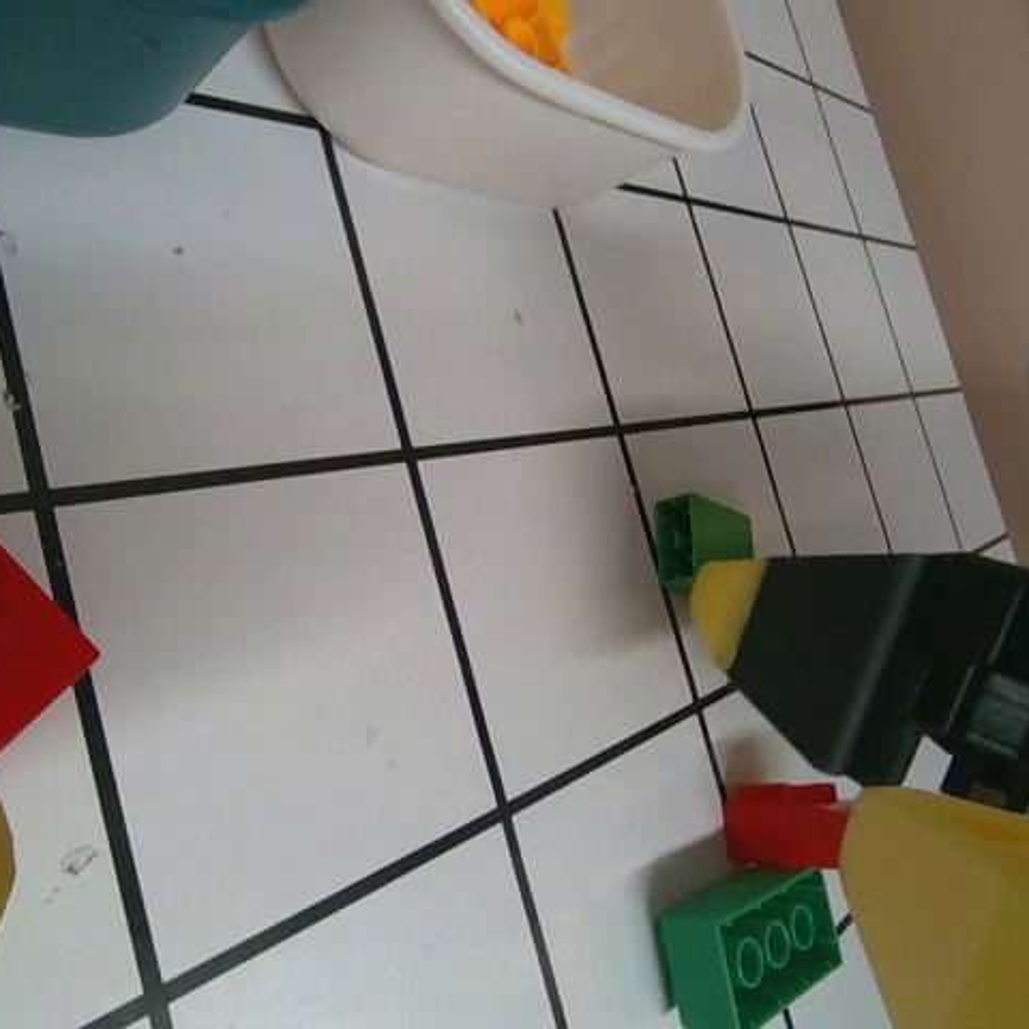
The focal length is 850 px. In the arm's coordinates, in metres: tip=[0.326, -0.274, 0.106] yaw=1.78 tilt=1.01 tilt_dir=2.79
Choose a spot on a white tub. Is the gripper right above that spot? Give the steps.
White tub: pixel (410, 80)
Where the gripper would land: (105, 823)
Offset right in the image ≈ 0.038 m
Offset up in the image ≈ 0.176 m
Image right, in the arm's axes = (cos(yaw), sin(yaw)) = (cos(1.78), sin(1.78)) = (-0.208, 0.978)
Image up, in the arm's axes = (-sin(yaw), cos(yaw)) = (-0.978, -0.208)
Move = offset right × image right + offset up × image up = 0.038 × (-0.208, 0.978) + 0.176 × (-0.978, -0.208) = (-0.180, 0.001) m
Target = tip + move = (0.326, -0.274) + (-0.180, 0.001) = (0.146, -0.273) m
Length of the move = √((-0.180)² + 0.001²) = 0.180 m
Lined up (within 0.02 m)? 0.180 ≥ 0.02, so no
